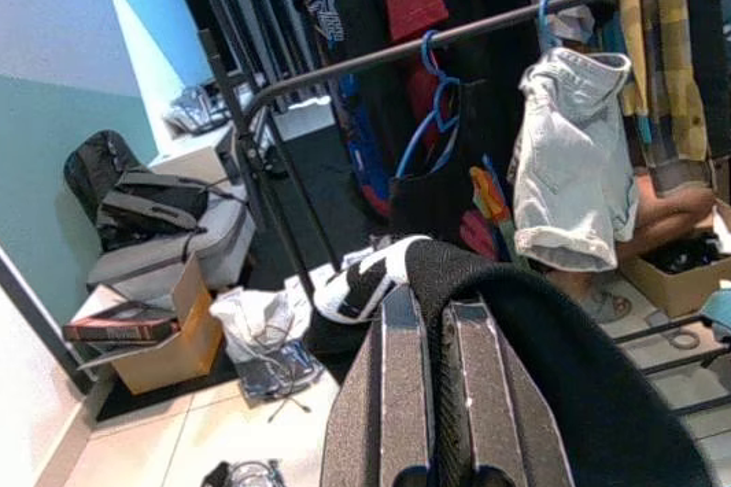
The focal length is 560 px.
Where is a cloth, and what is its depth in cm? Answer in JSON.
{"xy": [576, 192], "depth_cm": 76.0}
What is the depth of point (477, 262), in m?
0.10
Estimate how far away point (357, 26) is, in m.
0.81
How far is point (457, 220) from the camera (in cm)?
80.8
